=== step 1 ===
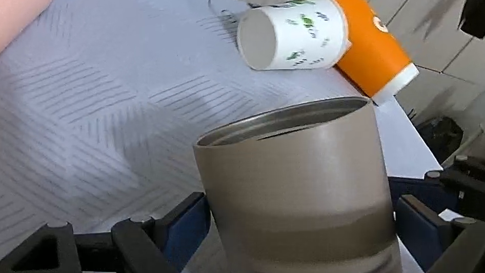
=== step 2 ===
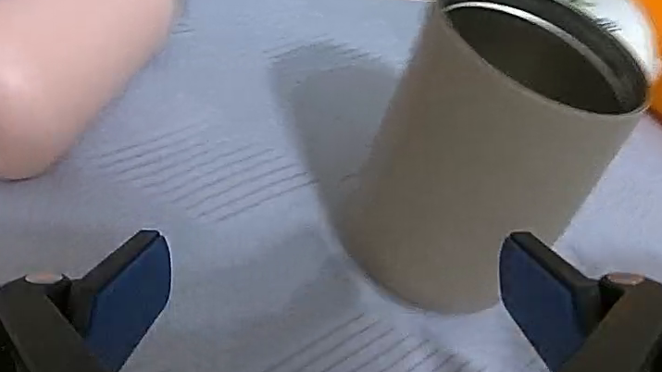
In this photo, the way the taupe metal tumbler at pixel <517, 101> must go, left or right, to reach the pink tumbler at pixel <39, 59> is left.
